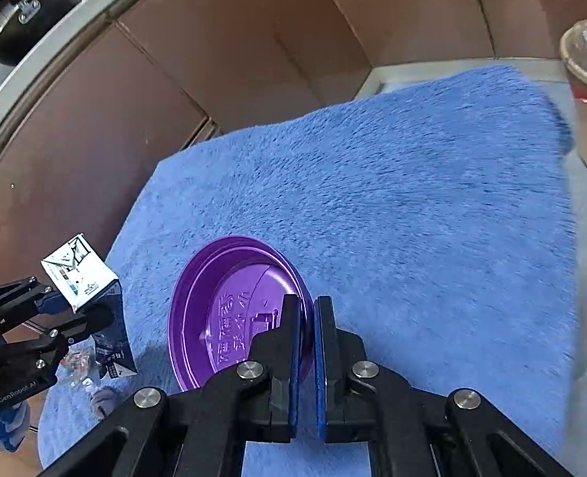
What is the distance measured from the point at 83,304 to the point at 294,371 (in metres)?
0.157

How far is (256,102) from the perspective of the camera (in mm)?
756

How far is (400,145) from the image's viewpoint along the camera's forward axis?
9.60 inches

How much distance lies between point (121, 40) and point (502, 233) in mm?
688

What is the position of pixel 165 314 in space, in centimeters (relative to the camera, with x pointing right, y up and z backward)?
(-13.2, -7.9, -31.4)

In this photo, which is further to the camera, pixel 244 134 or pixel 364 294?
pixel 244 134

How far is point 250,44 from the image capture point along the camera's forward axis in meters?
0.702

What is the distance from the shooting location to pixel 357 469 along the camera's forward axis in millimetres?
143

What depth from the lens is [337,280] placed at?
217 millimetres

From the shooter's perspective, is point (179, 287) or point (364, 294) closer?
point (179, 287)

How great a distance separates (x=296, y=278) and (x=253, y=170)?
0.790ft

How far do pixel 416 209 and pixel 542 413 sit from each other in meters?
0.150

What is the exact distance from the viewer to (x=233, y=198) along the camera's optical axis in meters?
0.344

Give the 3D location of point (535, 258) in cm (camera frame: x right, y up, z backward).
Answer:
(13.1, -1.3, -14.3)

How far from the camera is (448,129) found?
0.222 m

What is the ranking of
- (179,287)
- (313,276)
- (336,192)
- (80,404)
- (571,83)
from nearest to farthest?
(179,287) → (313,276) → (336,192) → (80,404) → (571,83)

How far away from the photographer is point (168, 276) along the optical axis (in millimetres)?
344

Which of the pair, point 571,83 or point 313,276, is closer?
point 313,276

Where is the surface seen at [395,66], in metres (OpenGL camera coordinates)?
(0.352, 0.594, -0.986)

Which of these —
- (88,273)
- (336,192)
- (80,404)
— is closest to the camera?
(88,273)

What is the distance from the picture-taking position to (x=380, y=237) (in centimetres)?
21.3

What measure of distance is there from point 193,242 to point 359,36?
96.5 centimetres

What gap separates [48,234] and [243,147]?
42.4 centimetres
